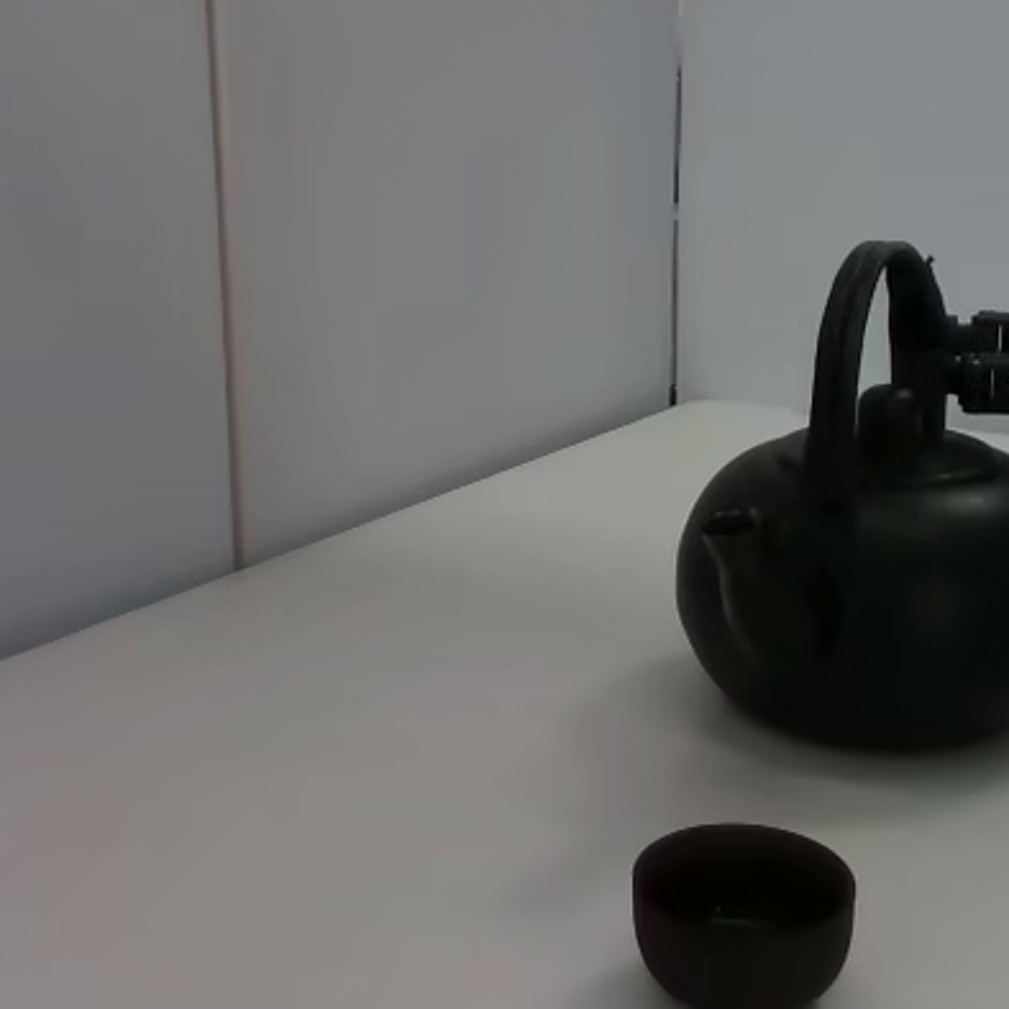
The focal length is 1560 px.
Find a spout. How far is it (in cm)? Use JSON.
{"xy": [772, 618], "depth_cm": 45.5}
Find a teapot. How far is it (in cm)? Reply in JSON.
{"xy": [887, 580], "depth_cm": 46.2}
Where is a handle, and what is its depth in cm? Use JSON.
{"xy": [920, 334], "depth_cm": 52.5}
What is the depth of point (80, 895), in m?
0.410
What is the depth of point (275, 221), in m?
0.668
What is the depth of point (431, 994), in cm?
36.6
